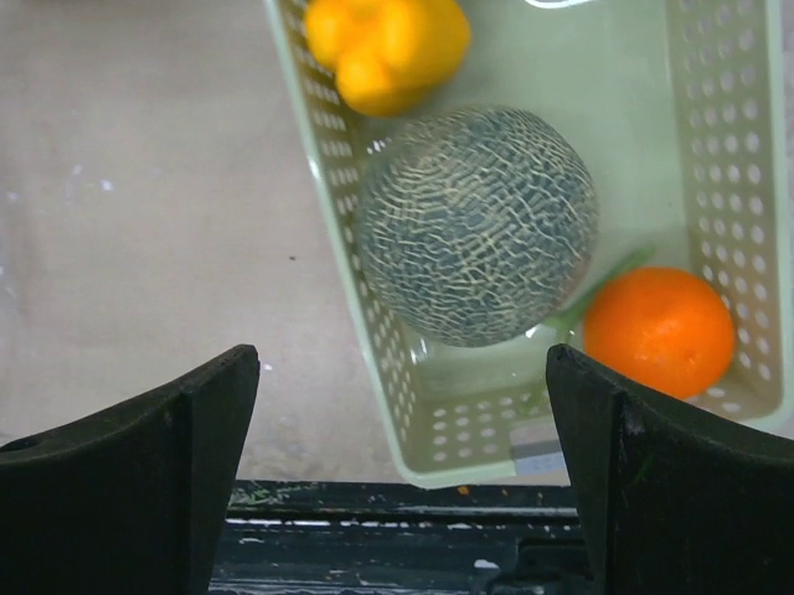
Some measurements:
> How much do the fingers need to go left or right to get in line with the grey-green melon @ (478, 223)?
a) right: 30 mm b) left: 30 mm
a
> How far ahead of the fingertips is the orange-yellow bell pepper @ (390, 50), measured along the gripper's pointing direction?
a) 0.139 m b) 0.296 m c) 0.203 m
a
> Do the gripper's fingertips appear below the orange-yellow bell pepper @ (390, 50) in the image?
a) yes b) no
a
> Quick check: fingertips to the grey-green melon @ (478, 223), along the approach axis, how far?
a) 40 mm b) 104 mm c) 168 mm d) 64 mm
d
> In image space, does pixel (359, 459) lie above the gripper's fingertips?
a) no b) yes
a
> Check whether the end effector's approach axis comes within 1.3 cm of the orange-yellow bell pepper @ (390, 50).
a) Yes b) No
b
